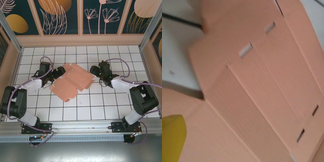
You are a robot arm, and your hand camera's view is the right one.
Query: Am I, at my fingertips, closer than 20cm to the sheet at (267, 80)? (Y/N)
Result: Y
